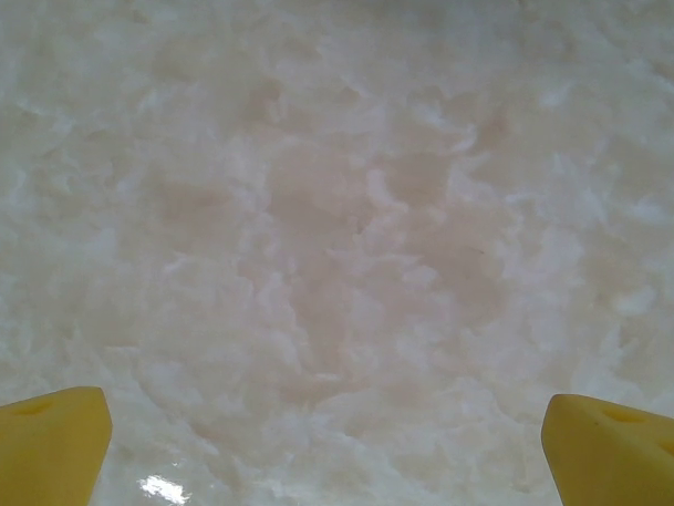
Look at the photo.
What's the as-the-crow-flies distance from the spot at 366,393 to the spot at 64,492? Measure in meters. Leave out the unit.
0.209
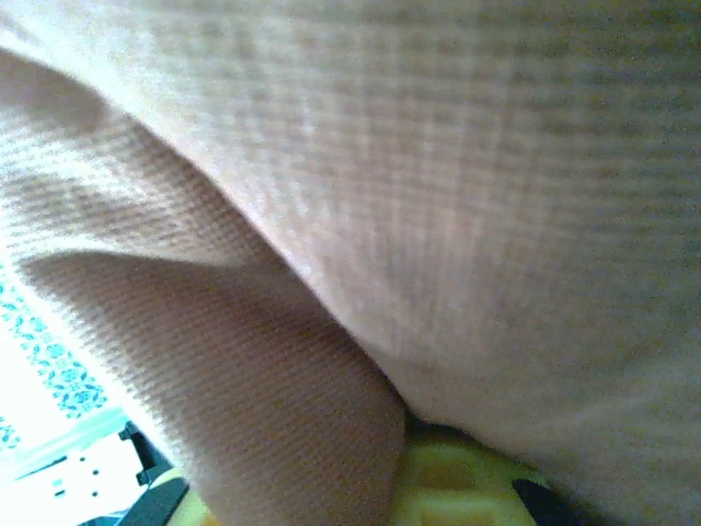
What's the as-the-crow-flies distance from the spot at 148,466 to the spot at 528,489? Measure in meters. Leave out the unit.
0.462
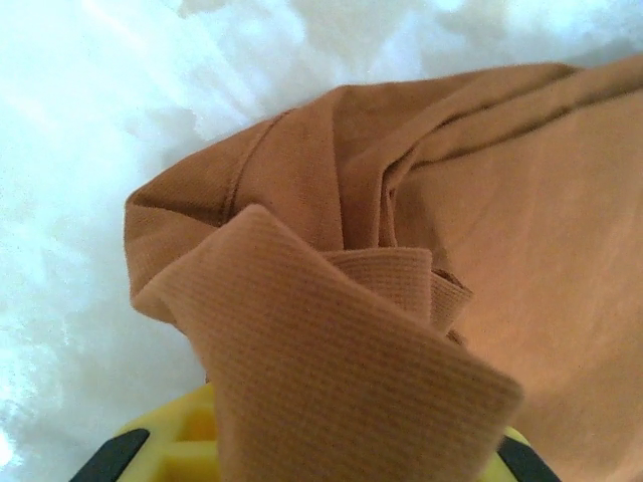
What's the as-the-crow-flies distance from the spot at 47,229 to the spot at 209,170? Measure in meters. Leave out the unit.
0.044
